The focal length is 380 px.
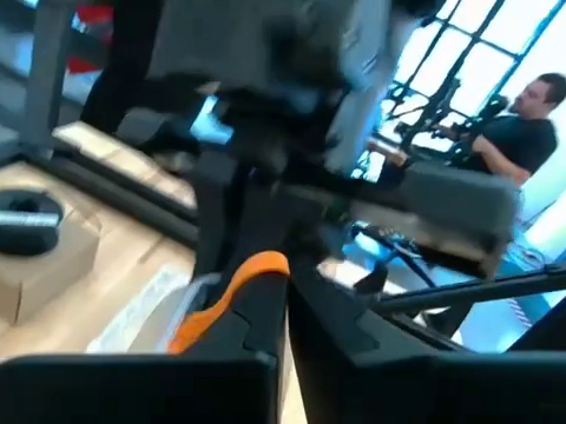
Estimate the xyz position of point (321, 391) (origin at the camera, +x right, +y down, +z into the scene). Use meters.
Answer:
(0.007, 0.034, 0.073)

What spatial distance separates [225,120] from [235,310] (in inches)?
4.37

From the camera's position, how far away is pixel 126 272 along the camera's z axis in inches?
17.26

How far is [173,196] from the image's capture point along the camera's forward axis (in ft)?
1.99

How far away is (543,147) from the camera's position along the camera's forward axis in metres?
2.09

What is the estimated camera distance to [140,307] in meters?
0.40

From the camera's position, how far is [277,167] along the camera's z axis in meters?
0.15

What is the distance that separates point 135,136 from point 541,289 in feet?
1.57

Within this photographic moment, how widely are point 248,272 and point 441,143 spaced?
96.54 inches

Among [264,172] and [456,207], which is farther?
[264,172]

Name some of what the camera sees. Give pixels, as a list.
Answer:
- orange band [248, 270]

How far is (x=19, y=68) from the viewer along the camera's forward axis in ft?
5.49

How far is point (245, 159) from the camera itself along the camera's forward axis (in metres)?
0.16

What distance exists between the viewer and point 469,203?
0.382ft

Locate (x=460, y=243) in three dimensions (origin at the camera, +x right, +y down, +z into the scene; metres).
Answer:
(0.055, 0.010, 0.123)

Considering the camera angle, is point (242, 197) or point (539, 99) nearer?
point (242, 197)

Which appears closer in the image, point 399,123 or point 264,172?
point 264,172

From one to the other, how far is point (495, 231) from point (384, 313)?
1.409ft
